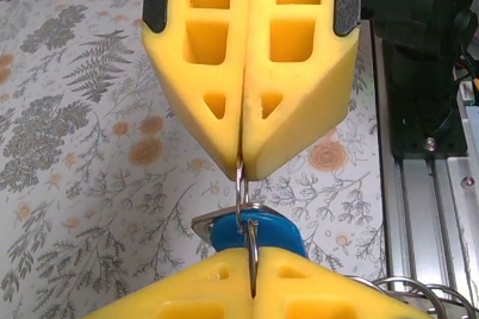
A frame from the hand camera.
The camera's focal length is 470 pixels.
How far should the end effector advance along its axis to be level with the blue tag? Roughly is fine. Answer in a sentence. Projected onto the approach axis, the distance from the fingertips to the blue tag comes to 14 mm.
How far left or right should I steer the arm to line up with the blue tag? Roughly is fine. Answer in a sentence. Measured sideways from the fingers, the position of the blue tag is 6 mm right.
